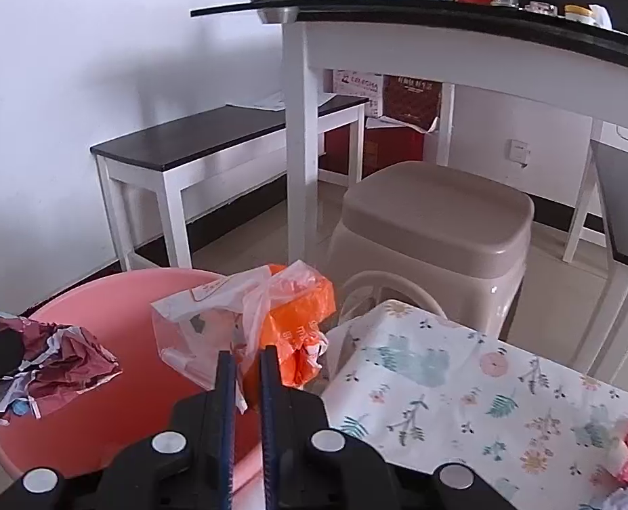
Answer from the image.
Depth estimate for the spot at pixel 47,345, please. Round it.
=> 0.16m
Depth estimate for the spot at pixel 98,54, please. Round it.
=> 0.85m
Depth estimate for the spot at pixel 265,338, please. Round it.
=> 0.12m
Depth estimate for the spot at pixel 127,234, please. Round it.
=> 1.08m
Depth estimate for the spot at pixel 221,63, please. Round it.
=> 1.22m
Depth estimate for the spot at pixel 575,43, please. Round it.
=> 0.38m
